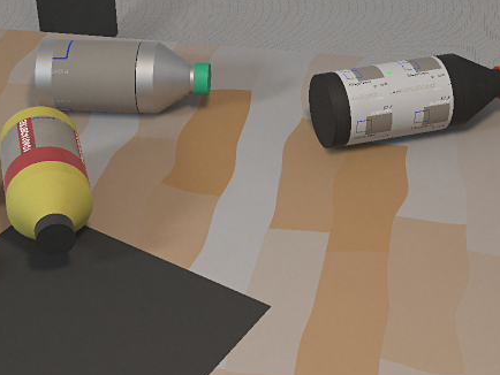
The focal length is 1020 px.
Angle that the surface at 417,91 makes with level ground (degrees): 50
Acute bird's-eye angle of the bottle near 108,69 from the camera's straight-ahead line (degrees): 86
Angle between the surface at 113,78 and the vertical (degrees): 26
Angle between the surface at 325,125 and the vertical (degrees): 0
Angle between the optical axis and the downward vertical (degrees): 54
